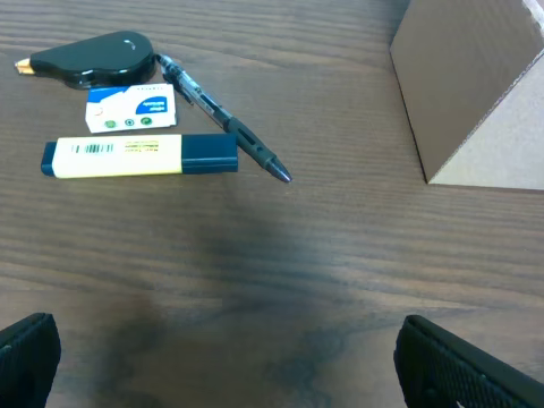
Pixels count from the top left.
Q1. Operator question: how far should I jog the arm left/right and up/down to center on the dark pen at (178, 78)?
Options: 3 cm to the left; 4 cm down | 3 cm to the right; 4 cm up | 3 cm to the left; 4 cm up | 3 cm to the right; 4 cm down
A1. 3 cm to the left; 4 cm up

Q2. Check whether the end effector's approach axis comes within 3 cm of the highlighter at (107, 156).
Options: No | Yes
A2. No

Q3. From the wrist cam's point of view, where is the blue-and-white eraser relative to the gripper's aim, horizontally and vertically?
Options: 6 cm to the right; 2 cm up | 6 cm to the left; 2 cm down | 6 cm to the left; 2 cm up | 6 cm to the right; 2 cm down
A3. 6 cm to the left; 2 cm up

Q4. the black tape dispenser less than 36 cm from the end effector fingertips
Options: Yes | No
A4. Yes

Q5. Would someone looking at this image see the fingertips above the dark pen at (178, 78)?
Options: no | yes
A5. no

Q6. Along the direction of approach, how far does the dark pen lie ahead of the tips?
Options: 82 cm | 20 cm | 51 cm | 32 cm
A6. 20 cm

